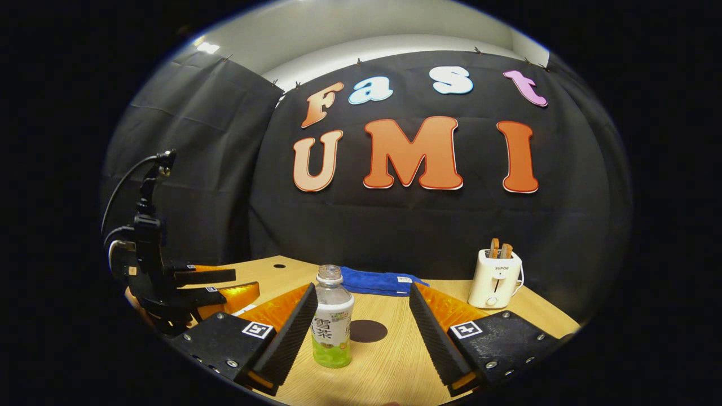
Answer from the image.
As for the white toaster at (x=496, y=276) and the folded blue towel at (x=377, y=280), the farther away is the folded blue towel.
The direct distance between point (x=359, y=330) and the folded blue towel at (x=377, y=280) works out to 25.8 centimetres.
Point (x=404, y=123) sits 60.3 centimetres from the camera.
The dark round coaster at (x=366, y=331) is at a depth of 28.9 centimetres.
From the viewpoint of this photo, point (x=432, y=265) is 56.8 centimetres away.
